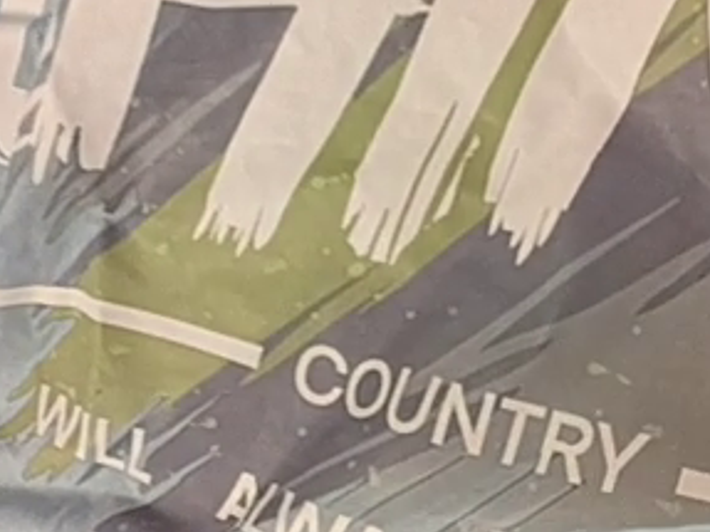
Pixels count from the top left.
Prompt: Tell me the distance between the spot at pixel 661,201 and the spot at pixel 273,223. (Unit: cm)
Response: 8.1

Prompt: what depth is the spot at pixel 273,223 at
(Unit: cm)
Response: 18.2

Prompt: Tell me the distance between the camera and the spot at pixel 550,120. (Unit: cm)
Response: 16.0

